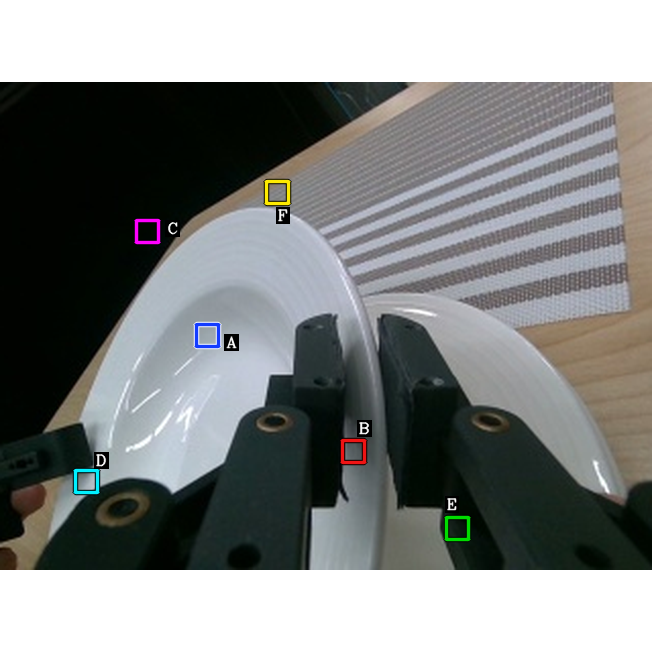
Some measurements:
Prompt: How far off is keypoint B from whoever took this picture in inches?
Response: 3.5 in

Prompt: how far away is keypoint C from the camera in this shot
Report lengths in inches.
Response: 53.6 in

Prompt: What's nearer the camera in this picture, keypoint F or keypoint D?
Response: keypoint D

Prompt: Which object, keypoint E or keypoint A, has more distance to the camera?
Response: keypoint A

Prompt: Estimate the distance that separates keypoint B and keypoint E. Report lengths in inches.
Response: 1.0 in

